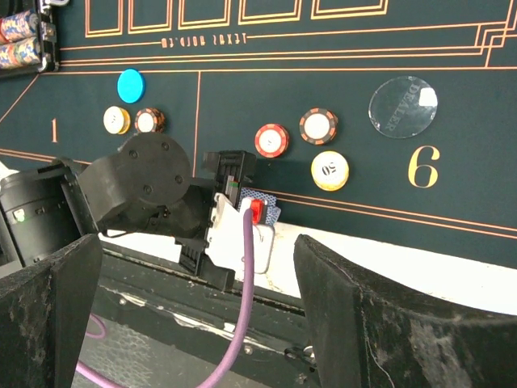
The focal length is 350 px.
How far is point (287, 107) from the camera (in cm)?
42.9
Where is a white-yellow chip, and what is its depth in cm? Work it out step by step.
Location: (329, 163)
Opposite edges: (329, 151), (329, 191)
Span in the image = 191 - 151 = 40 px
Real span ≈ 4.5 cm
Distance from the camera = focal length * real span / span in the image = 350 * 4.5 / 40 = 39.4 cm
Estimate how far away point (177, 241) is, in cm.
39.9
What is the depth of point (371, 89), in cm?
38.1
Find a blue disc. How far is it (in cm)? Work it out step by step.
Location: (132, 81)
Opposite edges: (130, 69), (130, 103)
Span in the image = 103 - 69 = 34 px
Real span ≈ 5.0 cm
Distance from the camera = focal length * real span / span in the image = 350 * 5.0 / 34 = 51.5 cm
